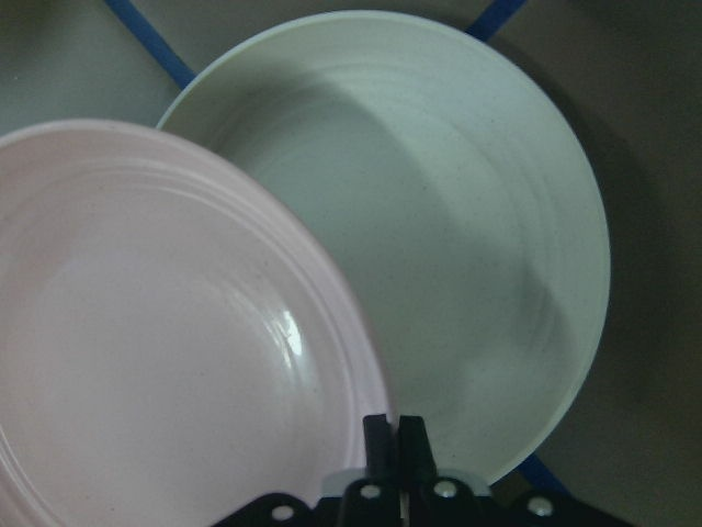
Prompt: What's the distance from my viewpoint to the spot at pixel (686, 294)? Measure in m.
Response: Approx. 0.195 m

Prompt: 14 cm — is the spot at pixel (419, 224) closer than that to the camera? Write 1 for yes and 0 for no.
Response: 0

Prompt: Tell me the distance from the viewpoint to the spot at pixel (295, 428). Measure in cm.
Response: Approx. 17.4 cm

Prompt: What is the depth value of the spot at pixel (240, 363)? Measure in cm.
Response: Approx. 17.6 cm

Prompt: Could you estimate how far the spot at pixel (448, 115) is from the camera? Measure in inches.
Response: Approx. 8.1 in

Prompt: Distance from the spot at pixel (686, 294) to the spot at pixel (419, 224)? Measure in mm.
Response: Approx. 106 mm

